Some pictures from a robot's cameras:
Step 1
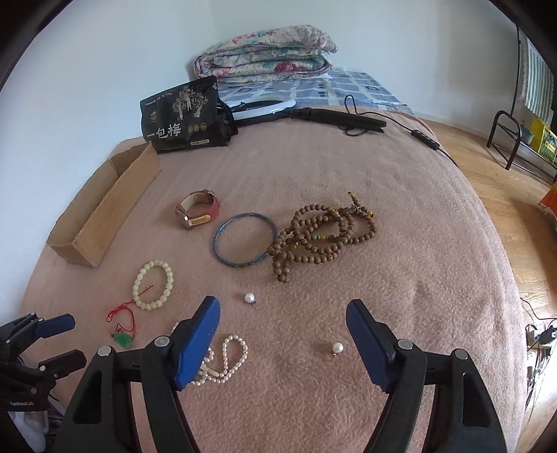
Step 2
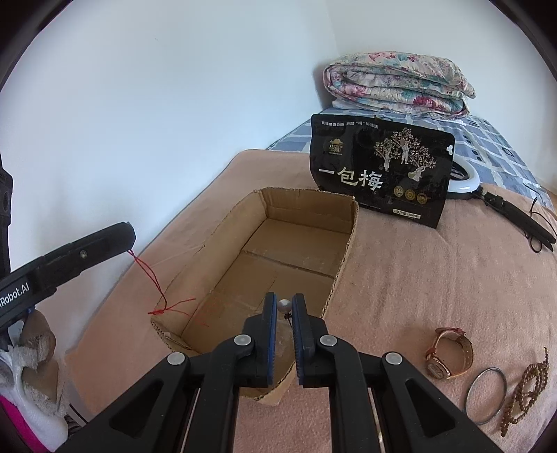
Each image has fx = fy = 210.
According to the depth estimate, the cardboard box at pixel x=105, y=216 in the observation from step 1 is 0.242 metres from the camera.
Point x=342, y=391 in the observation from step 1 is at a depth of 0.130 metres.
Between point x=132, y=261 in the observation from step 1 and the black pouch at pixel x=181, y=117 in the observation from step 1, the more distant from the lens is the black pouch at pixel x=181, y=117 in the observation from step 1.
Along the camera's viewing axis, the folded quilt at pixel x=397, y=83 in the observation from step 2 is 0.664 metres out.
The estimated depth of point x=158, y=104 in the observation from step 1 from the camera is 0.357 metres.
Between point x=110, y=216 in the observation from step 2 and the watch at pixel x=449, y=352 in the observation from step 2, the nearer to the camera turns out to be the watch at pixel x=449, y=352 in the observation from step 2.
